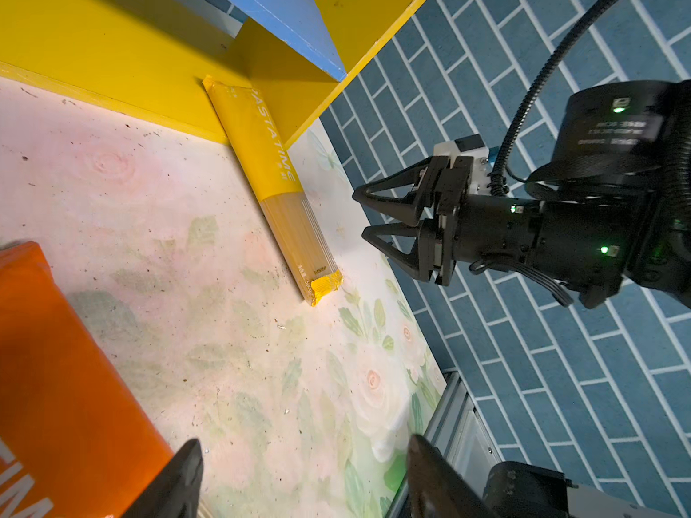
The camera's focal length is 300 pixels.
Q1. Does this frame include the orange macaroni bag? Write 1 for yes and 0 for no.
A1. 1

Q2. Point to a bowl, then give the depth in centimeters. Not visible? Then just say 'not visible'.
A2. not visible

